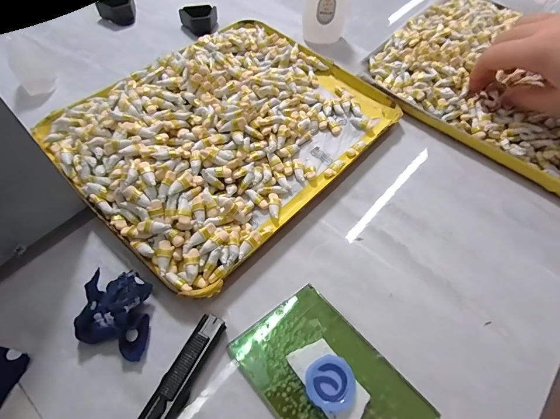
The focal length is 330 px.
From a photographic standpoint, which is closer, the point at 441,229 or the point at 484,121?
the point at 441,229

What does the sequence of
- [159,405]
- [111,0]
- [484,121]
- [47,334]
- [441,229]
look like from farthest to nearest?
[111,0] > [484,121] > [441,229] > [47,334] > [159,405]

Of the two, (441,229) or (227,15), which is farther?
(227,15)

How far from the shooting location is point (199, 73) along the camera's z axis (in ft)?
0.942

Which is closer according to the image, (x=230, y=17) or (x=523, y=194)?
(x=523, y=194)

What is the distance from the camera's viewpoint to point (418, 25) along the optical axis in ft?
1.175

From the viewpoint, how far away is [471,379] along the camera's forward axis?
196mm

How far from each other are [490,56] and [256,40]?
0.208 metres

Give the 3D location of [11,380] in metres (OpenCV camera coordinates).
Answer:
(-0.144, 0.092, 0.180)

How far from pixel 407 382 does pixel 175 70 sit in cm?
29.0

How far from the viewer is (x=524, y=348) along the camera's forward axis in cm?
20.7

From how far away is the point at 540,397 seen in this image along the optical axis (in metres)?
0.193

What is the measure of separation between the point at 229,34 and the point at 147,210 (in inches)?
8.43

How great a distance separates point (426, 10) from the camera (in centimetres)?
38.1

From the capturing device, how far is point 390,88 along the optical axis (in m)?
0.309

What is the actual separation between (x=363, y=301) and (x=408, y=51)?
0.251 metres

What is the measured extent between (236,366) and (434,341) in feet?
0.400

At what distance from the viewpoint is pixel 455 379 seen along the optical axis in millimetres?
195

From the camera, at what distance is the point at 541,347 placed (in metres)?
0.209

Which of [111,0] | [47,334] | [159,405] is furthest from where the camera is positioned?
[111,0]

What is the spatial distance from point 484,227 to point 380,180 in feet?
0.276

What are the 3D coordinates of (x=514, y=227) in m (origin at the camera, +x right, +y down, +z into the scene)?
(0.179, 0.014, 0.255)

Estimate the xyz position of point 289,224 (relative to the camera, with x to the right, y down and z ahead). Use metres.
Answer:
(0.007, 0.011, 0.243)
